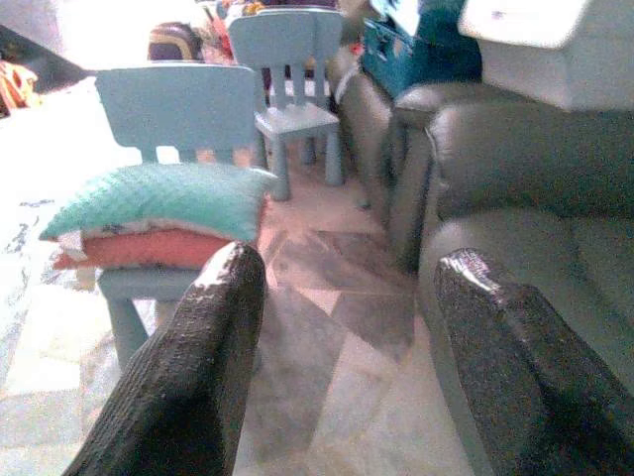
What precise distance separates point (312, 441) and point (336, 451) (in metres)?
0.055

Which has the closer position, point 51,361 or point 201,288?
point 201,288

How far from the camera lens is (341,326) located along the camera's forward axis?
1130 mm

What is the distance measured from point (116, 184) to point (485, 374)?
894 millimetres

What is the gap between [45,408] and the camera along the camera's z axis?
0.942 m

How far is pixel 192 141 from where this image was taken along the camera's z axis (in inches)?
38.47

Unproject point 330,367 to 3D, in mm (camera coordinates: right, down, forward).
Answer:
(38, 333, 1024)

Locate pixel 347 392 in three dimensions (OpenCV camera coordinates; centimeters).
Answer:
(7.6, 37.3, 96.7)

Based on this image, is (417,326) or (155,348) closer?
(155,348)

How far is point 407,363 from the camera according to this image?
3.382 feet

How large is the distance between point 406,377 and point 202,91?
2.741 feet

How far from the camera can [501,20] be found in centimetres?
85.3

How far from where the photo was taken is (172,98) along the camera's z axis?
93.5 centimetres

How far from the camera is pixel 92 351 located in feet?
3.513

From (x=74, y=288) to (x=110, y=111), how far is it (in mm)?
621

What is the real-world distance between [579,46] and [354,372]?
824 mm

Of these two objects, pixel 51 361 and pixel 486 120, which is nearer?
pixel 486 120

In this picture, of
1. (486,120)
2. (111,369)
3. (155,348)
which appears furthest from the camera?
(111,369)

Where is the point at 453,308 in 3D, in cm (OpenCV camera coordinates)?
(3.2, 1.7, 9.3)

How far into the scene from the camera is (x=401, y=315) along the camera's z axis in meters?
1.160

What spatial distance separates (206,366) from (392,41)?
4.377 feet

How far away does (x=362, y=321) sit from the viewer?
1144mm

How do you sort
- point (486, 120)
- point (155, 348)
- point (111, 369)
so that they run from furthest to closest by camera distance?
point (111, 369) → point (486, 120) → point (155, 348)
